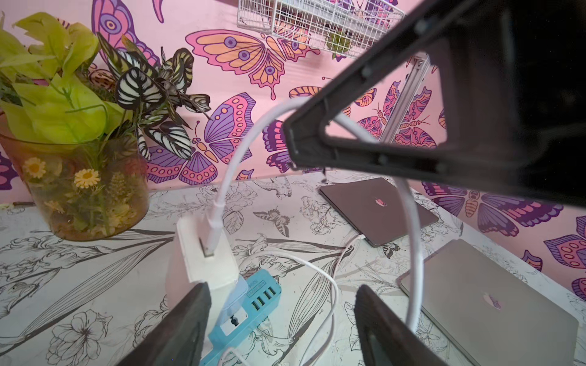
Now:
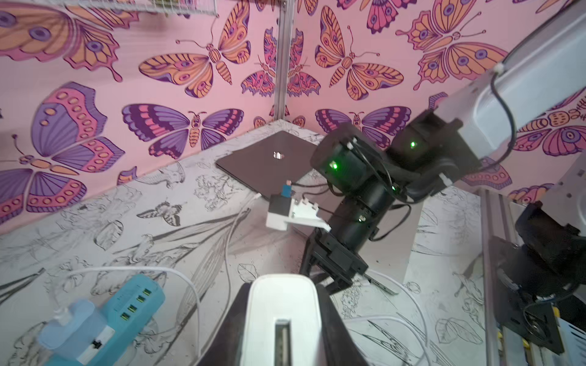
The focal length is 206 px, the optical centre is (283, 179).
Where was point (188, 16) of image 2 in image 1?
[339, 59]
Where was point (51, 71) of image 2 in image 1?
[237, 82]
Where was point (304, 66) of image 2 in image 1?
[422, 122]
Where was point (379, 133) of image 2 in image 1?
[504, 217]
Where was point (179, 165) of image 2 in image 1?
[286, 180]
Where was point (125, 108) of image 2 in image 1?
[267, 120]
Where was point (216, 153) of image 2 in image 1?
[317, 179]
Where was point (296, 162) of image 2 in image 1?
[398, 215]
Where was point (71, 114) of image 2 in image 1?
[234, 116]
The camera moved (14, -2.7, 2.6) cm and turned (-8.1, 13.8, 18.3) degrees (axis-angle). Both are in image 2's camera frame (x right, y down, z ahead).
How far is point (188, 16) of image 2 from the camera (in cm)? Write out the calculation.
Same point in image 1: (339, 59)
Lens distortion: small, but non-square pixels can throw off triangulation
Depth by eye: about 50.9 cm
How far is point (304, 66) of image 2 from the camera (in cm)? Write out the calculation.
Same point in image 1: (422, 122)
Lens distortion: small, but non-square pixels can throw off triangulation
Depth by eye: about 77.7 cm
